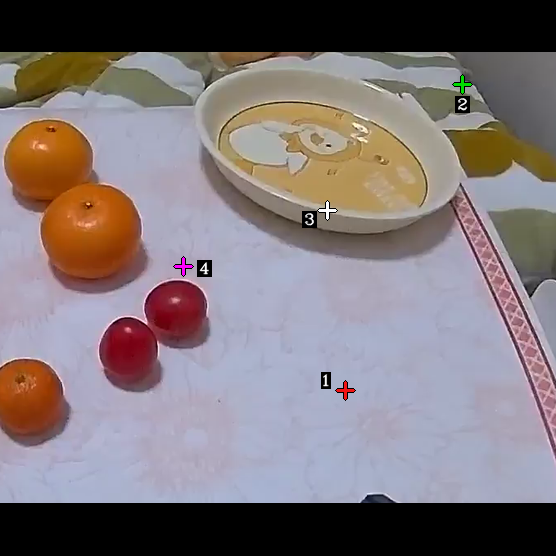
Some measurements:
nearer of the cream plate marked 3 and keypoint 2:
The cream plate marked 3
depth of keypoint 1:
33 centimeters
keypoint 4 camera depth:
38 centimeters
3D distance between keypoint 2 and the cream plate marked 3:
78 centimeters
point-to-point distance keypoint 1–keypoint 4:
13 centimeters
